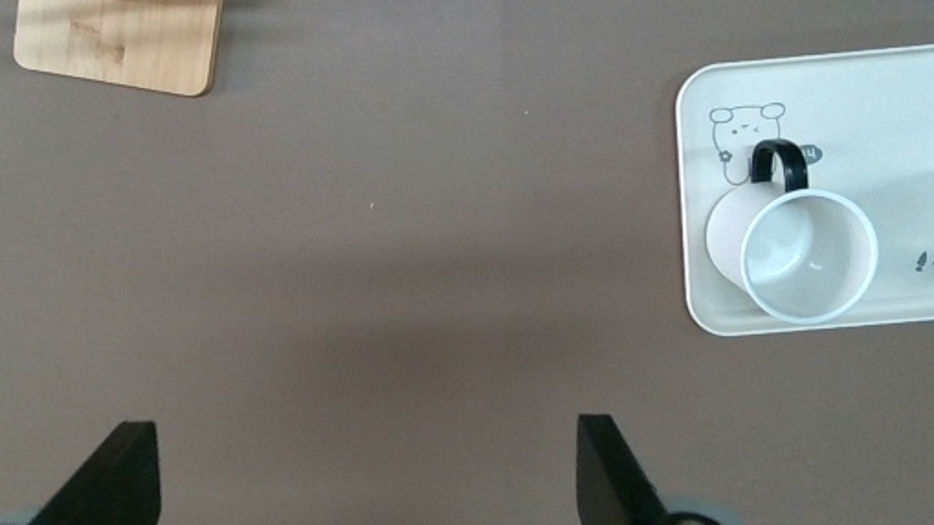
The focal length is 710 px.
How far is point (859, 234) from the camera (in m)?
0.520
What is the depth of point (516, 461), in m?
0.597
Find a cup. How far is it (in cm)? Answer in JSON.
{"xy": [797, 245], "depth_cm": 57.4}
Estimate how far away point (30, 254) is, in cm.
59.5
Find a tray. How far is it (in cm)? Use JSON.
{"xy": [885, 122], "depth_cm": 56.1}
